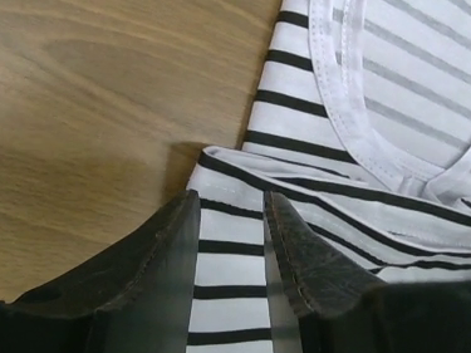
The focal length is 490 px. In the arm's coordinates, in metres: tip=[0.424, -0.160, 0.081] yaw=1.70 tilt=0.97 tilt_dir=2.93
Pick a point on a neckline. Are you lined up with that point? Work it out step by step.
Neckline: at (389, 162)
Where the gripper would land if it went straight down: (168, 186)
Gap right in the image ≈ 0.111 m
Gap up in the image ≈ 0.009 m
Image right, in the arm's axes = (cos(yaw), sin(yaw)) = (cos(1.70), sin(1.70)) = (-0.129, 0.992)
Image up, in the arm's axes = (-sin(yaw), cos(yaw)) = (-0.992, -0.129)
Move = gap right * image right + gap up * image up = 0.111 * (-0.129, 0.992) + 0.009 * (-0.992, -0.129) = (-0.023, 0.109) m
Target = tip + move = (0.424, -0.160) + (-0.023, 0.109) = (0.401, -0.051) m
Distance to move = sqrt((-0.023)^2 + 0.109^2) = 0.111 m
Lined up (within 0.02 m)? 0.111 >= 0.02, so no
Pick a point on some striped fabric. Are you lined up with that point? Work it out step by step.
Striped fabric: at (415, 121)
Where the gripper would land if it went straight down: (168, 186)
Gap right in the image ≈ 0.134 m
Gap up in the image ≈ 0.030 m
Image right, in the arm's axes = (cos(yaw), sin(yaw)) = (cos(1.70), sin(1.70)) = (-0.129, 0.992)
Image up, in the arm's axes = (-sin(yaw), cos(yaw)) = (-0.992, -0.129)
Move = gap right * image right + gap up * image up = 0.134 * (-0.129, 0.992) + 0.030 * (-0.992, -0.129) = (-0.047, 0.129) m
Target = tip + move = (0.424, -0.160) + (-0.047, 0.129) = (0.377, -0.031) m
Distance to move = sqrt((-0.047)^2 + 0.129^2) = 0.137 m
Lined up (within 0.02 m)? 0.137 >= 0.02, so no
